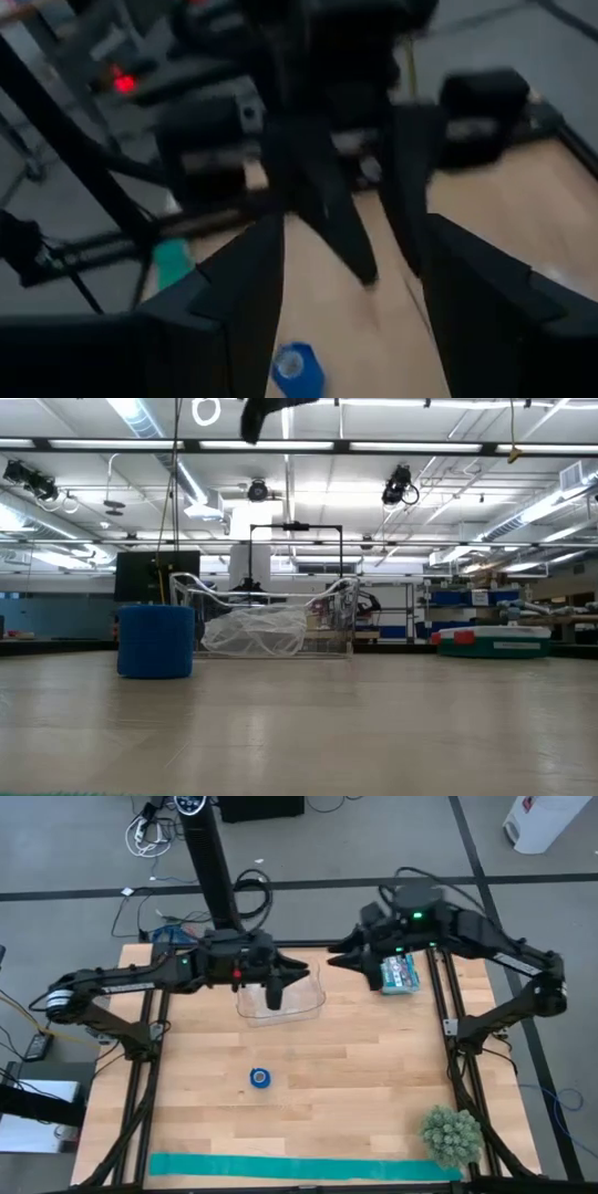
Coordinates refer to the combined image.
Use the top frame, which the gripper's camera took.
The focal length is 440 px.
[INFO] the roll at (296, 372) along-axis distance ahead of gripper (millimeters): 278
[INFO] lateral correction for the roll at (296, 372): left
